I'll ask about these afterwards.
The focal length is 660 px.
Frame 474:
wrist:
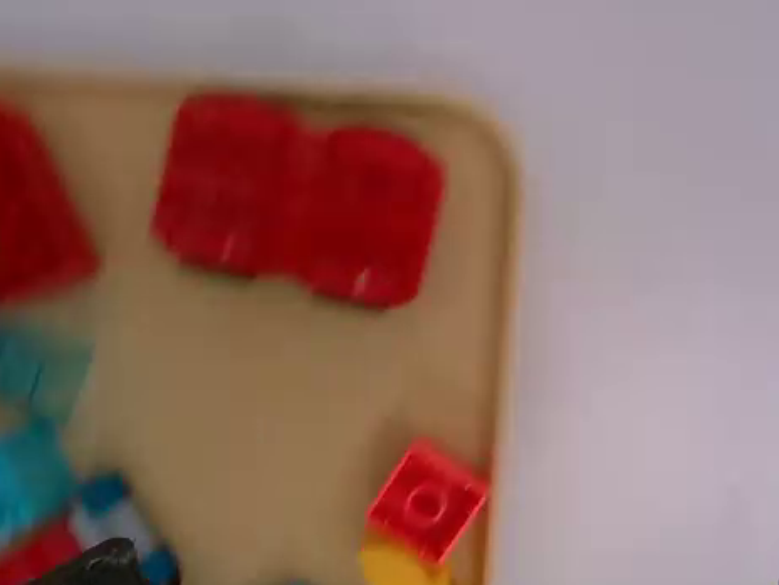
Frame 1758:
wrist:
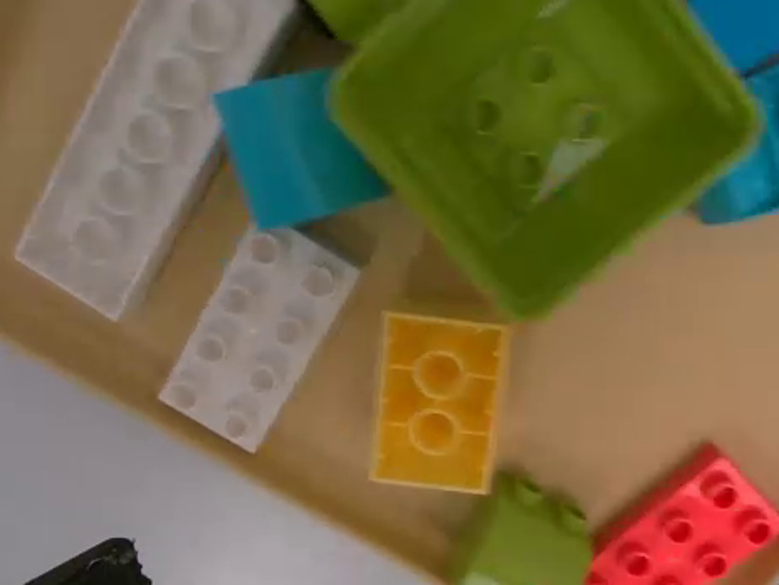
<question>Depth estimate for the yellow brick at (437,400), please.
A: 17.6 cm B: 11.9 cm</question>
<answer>A</answer>
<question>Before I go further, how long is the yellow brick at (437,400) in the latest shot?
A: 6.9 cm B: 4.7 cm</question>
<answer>B</answer>
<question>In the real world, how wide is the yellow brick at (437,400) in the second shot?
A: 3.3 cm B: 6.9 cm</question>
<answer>A</answer>
